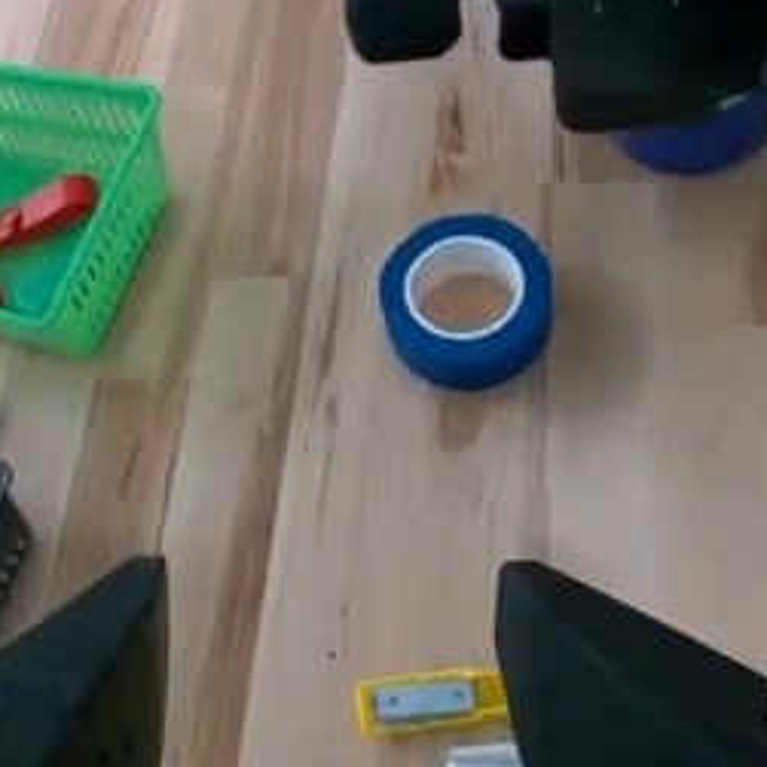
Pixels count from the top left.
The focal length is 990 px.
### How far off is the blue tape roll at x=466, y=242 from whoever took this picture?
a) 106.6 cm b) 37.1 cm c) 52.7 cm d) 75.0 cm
b)

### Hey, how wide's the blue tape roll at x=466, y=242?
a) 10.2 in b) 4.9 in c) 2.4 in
c)

